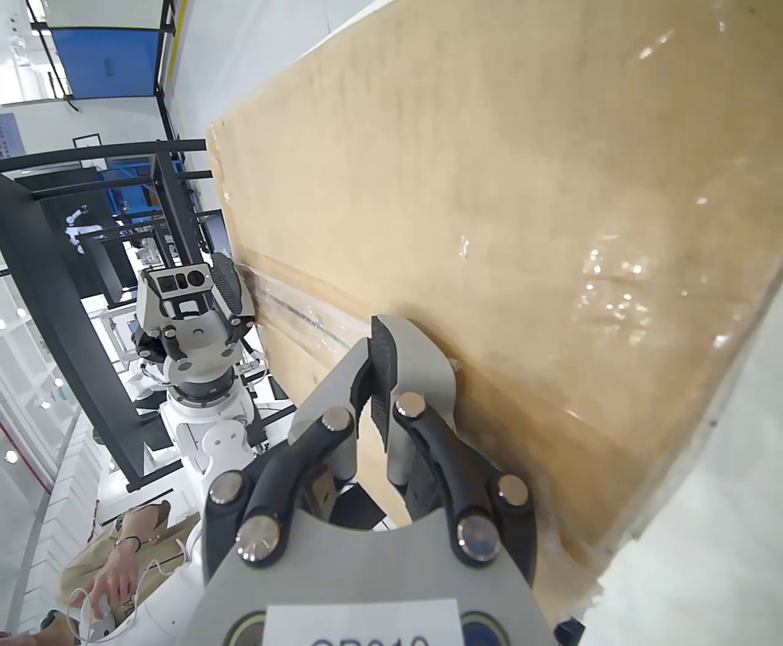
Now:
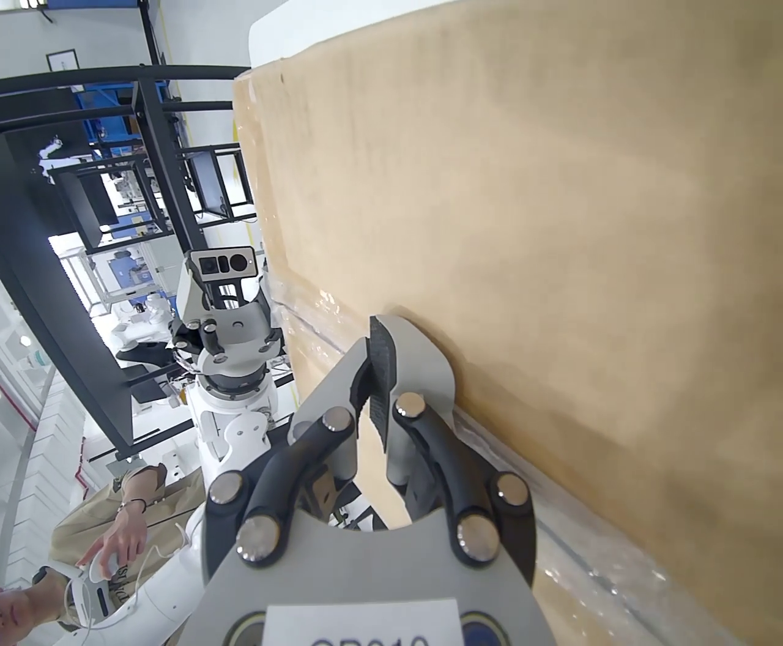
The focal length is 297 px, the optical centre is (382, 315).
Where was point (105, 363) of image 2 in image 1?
[124, 406]
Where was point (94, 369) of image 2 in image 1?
[114, 409]
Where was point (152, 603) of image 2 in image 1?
[151, 618]
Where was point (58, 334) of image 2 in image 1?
[80, 371]
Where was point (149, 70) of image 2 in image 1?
[165, 145]
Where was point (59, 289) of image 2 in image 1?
[83, 333]
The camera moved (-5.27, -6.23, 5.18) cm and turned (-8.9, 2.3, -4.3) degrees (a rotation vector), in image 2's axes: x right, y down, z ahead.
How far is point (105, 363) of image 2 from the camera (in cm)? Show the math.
In image 1: (124, 406)
Lens distortion: too large to triangulate
Estimated depth: about 76.1 cm
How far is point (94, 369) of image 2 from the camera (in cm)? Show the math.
In image 1: (114, 409)
Lens distortion: too large to triangulate
Estimated depth: about 67.6 cm
